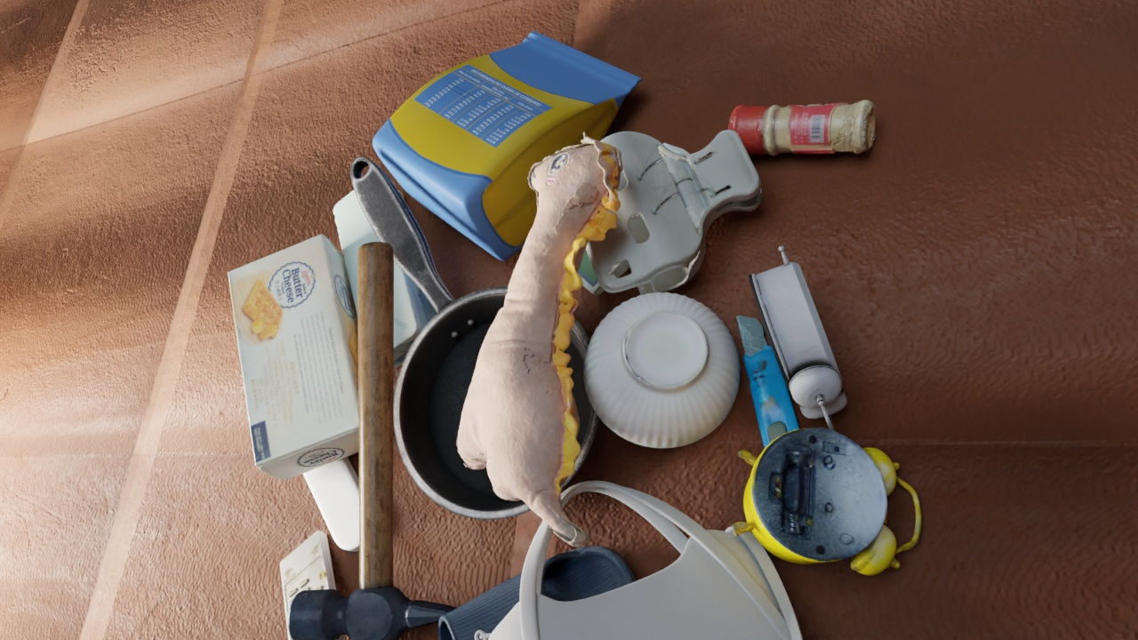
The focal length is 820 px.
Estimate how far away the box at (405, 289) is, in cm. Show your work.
Edges: (332, 209), (415, 339)
True size across the view ~ 15.0 cm
Size in pixels = sqrt((415 - 332)**2 + (339 - 209)**2) = 154 px
Depth = focal length * true size / size in pixels = 820 * 15.0 / 154 = 79.9 cm
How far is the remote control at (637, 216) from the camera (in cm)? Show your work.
Edges: (641, 133), (641, 292)
True size across the view ~ 13.6 cm
Size in pixels = 292 - 133 = 159 px
Depth = focal length * true size / size in pixels = 820 * 13.6 / 159 = 70.1 cm
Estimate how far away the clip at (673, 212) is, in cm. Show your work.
Edges: (733, 131), (587, 289)
True size across the view ~ 17.1 cm
Size in pixels = sqrt((733 - 587)**2 + (289 - 131)**2) = 215 px
Depth = focal length * true size / size in pixels = 820 * 17.1 / 215 = 65.2 cm
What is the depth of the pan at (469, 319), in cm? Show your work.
Edges: (378, 164), (437, 502)
True size across the view ~ 29.3 cm
Size in pixels = sqrt((437 - 378)**2 + (502 - 164)**2) = 343 px
Depth = focal length * true size / size in pixels = 820 * 29.3 / 343 = 70.0 cm
